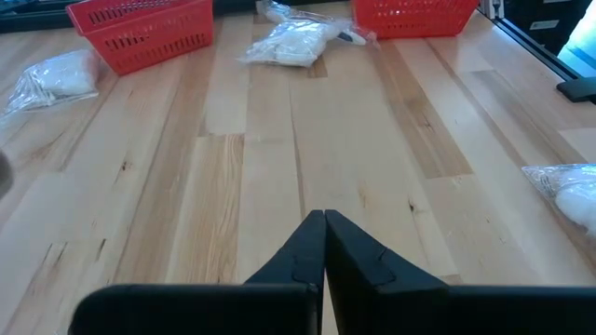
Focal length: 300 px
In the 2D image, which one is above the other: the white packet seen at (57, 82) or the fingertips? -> The white packet seen at (57, 82).
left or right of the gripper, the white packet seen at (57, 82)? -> Left.
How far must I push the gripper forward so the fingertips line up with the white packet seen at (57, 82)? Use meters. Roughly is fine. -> 0.24 m.
